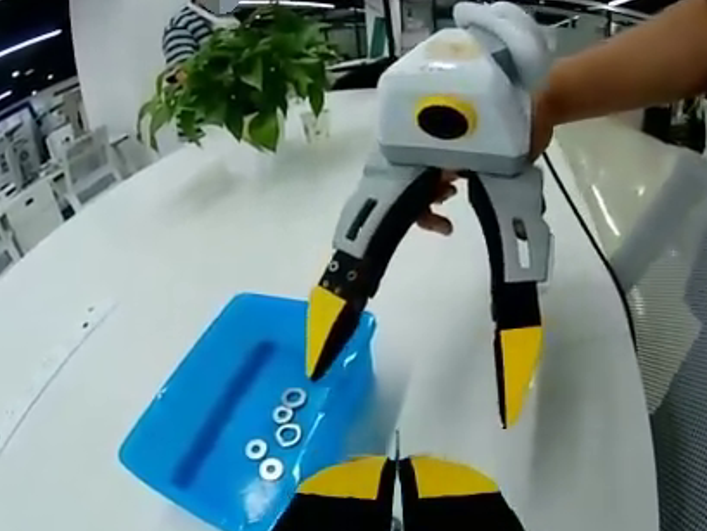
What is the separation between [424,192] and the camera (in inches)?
7.74

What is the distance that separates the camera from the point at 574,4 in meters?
3.949

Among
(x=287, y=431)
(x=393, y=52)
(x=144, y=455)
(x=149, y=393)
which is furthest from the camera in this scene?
(x=393, y=52)

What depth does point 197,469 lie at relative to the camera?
0.695ft

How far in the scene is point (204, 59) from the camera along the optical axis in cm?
56.7

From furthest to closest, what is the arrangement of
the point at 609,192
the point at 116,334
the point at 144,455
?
1. the point at 609,192
2. the point at 116,334
3. the point at 144,455

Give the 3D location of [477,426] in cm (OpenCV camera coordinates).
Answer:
(8.2, 10.8, 21.9)

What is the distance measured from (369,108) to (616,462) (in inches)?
49.57

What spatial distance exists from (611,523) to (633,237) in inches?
12.11

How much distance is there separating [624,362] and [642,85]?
0.736 feet

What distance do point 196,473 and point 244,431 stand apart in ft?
0.162

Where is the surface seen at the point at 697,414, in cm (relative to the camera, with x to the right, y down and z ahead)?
(25.1, 10.6, 16.1)

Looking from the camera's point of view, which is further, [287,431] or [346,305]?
[287,431]

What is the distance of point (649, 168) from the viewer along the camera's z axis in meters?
2.646

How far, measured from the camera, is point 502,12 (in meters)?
0.129

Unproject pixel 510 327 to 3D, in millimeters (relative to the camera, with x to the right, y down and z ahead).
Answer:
(73, 28, 157)

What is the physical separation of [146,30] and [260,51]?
9.597ft

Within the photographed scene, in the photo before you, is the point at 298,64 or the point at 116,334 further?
the point at 298,64

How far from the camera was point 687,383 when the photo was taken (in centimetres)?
18.8

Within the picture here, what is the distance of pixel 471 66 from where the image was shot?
12.8 centimetres

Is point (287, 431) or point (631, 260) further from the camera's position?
point (631, 260)

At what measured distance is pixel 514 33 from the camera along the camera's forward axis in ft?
0.417

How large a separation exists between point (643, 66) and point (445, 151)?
0.192m
